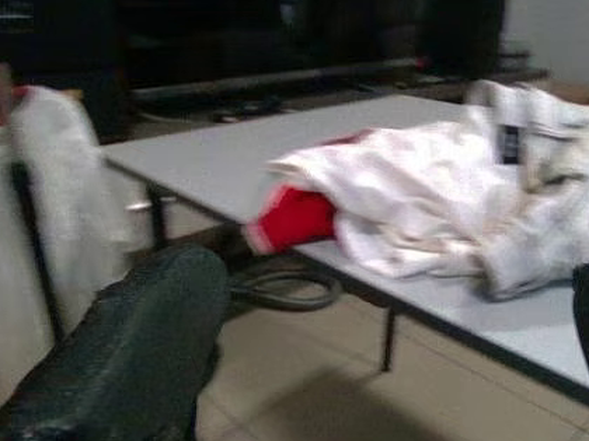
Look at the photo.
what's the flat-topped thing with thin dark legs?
a table
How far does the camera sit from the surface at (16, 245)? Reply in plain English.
About 72.4 cm from the camera.
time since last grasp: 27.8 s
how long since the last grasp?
27.8 s
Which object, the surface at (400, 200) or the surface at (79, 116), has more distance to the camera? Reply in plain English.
It's the surface at (79, 116).
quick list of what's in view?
A table with a pile of clothes, a coiled hose or cable, a whitish plastic bag, a dark screen and black gripper fingers.
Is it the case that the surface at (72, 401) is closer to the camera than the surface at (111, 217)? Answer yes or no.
yes
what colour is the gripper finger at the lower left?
It's black.
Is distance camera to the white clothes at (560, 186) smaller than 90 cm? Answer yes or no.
yes
